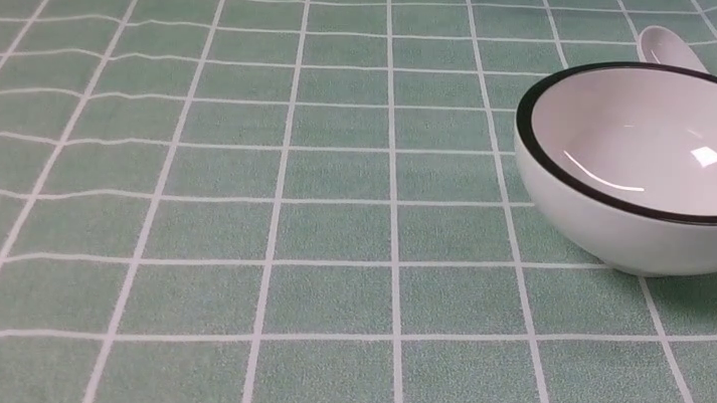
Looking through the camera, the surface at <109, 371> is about 31.1 cm away.
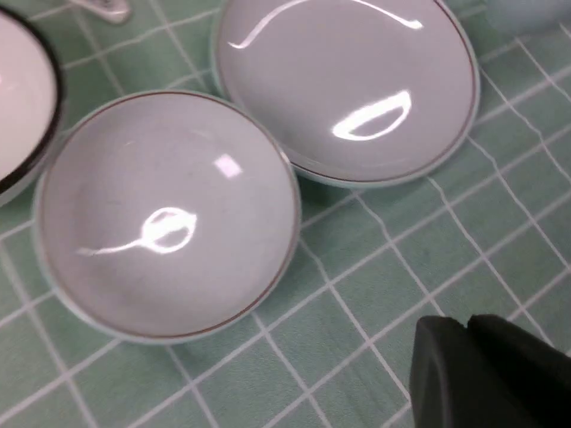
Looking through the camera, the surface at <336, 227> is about 32.7 cm away.
